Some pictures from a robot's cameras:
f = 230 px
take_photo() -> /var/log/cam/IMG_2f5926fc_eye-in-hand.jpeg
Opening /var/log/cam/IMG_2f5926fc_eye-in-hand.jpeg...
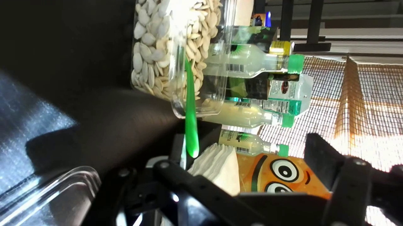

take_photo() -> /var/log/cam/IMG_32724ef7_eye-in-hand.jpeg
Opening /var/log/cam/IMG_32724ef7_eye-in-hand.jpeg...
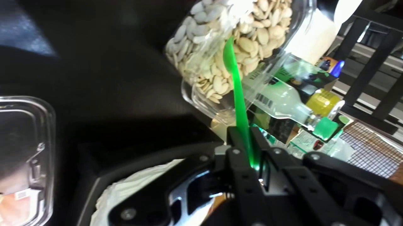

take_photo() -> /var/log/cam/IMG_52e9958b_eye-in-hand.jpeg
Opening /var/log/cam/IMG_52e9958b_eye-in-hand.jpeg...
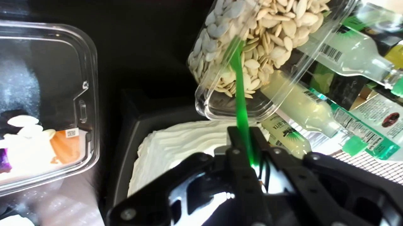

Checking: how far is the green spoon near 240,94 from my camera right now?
16.7 cm
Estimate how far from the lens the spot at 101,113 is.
23.9 cm
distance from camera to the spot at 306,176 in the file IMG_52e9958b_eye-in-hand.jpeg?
9.8 cm
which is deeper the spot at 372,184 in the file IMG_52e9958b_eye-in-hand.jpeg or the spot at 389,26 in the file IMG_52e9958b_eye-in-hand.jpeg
the spot at 389,26 in the file IMG_52e9958b_eye-in-hand.jpeg
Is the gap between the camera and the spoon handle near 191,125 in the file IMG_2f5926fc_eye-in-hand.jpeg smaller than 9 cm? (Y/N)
N
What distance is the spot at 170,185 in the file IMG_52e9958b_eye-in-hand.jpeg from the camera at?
9.8 cm
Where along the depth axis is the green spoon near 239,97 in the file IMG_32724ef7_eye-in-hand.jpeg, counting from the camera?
17.7 cm
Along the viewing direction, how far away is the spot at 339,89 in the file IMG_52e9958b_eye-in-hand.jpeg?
33.6 cm
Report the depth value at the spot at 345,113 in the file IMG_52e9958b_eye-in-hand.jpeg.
61.0 cm
